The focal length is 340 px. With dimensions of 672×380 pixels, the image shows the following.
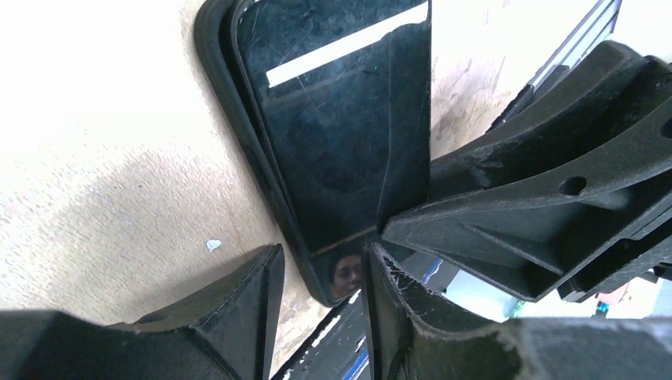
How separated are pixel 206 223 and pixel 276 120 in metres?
0.04

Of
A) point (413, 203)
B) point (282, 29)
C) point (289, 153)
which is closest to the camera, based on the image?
point (282, 29)

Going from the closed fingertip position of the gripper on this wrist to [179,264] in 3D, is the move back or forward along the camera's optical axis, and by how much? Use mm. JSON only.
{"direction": "back", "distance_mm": 28}

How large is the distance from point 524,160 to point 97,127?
17.2 cm

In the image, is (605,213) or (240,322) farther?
(605,213)

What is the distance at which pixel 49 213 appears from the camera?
88 millimetres

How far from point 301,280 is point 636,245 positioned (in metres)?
0.15

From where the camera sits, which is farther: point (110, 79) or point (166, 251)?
point (166, 251)

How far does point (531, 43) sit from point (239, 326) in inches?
12.67

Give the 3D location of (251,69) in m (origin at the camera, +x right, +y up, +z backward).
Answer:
(-0.027, 0.037, -0.102)

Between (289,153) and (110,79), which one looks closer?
(110,79)

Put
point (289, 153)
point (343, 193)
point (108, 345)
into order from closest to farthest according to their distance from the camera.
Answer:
point (108, 345) < point (289, 153) < point (343, 193)

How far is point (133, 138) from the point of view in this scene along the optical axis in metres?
0.10

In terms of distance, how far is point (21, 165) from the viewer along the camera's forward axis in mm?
81

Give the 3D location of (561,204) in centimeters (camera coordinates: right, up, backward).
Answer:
(9.0, -0.5, -13.7)

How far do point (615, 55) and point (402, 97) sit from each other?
0.295ft

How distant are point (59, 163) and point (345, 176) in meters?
0.09

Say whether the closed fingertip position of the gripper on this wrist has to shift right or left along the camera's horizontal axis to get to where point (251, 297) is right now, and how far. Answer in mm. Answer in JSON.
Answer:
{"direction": "left", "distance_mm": 18}

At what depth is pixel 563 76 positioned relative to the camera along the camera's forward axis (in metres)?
0.34

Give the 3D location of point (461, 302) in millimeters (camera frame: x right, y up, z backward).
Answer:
(131, -118, -369)

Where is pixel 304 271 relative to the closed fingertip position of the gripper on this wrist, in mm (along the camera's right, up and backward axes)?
(-9, -11, -10)

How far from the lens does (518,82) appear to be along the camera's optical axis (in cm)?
29.9

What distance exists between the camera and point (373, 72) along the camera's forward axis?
12.5 cm

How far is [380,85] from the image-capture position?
5.08 inches

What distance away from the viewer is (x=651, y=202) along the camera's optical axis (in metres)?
0.12

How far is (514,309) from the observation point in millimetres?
616

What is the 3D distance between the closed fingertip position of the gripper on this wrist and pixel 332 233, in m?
0.009
